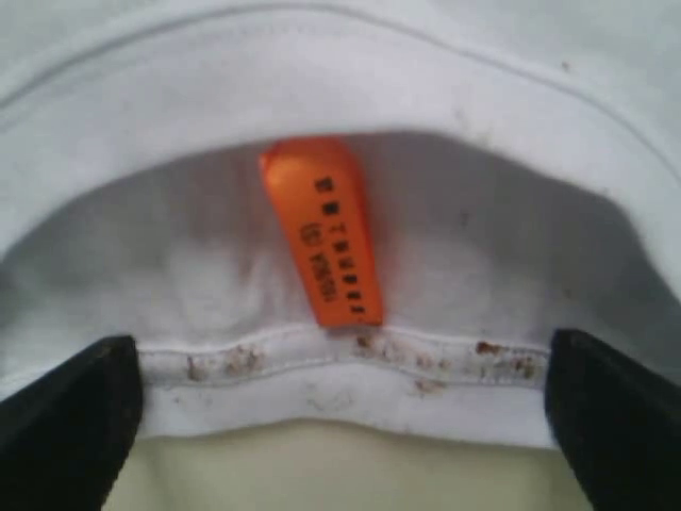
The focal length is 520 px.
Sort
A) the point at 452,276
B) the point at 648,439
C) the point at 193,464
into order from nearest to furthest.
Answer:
1. the point at 648,439
2. the point at 452,276
3. the point at 193,464

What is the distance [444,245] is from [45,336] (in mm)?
87

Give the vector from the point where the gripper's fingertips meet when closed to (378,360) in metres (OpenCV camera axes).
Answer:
(0.007, -0.002, 0.000)

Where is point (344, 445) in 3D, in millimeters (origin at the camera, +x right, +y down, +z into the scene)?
(1, 54, 132)

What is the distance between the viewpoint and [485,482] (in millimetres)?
138

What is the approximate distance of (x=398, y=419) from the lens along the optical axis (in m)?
0.123

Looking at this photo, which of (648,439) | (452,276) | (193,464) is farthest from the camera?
(193,464)

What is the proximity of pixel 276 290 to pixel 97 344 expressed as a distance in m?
0.037

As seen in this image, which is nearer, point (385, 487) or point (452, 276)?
point (452, 276)

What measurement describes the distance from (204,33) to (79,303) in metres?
0.063

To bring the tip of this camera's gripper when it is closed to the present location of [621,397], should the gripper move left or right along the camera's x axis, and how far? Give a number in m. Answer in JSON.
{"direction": "right", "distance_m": 0.046}

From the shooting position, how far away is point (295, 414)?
0.124 meters

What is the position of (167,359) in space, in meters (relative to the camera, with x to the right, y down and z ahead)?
(-0.039, 0.029, 0.119)

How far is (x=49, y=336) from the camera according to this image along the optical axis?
0.114 meters

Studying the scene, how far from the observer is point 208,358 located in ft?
0.392

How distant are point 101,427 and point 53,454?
0.048 feet

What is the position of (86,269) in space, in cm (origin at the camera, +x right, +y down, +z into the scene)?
(-5.2, 0.8, 10.9)

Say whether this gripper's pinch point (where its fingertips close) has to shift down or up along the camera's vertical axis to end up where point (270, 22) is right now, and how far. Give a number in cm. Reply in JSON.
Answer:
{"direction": "up", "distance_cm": 6.7}

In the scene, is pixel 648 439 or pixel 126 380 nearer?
pixel 648 439

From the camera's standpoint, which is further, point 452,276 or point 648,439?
point 452,276

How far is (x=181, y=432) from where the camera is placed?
126mm

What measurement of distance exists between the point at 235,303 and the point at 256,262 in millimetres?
11

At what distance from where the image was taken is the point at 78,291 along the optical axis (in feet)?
0.364

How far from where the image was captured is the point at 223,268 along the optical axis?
4.37 inches

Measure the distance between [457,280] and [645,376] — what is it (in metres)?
0.036

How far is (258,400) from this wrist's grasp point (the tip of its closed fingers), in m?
0.022

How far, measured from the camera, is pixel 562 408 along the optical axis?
108 mm
